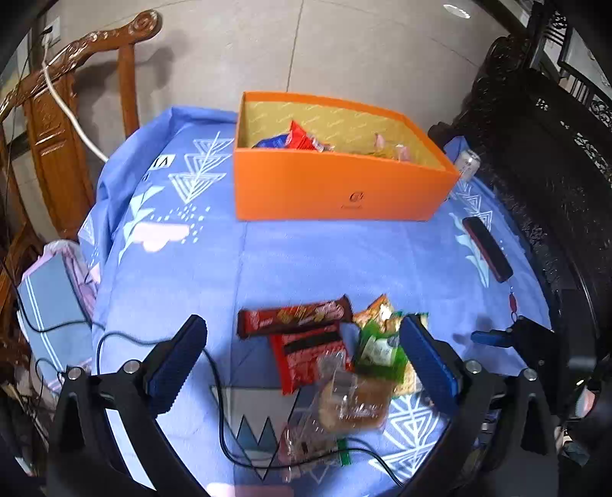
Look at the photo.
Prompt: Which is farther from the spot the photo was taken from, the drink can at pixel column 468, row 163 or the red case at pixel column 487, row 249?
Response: The drink can

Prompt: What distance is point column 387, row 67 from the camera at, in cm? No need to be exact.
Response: Around 41 cm

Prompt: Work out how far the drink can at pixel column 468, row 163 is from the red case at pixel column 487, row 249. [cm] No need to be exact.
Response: Around 24 cm

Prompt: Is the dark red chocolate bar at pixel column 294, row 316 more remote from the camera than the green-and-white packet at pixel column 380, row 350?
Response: Yes

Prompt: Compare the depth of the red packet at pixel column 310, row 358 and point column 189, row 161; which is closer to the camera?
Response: The red packet at pixel column 310, row 358

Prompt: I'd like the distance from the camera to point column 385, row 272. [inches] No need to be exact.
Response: Around 12 in

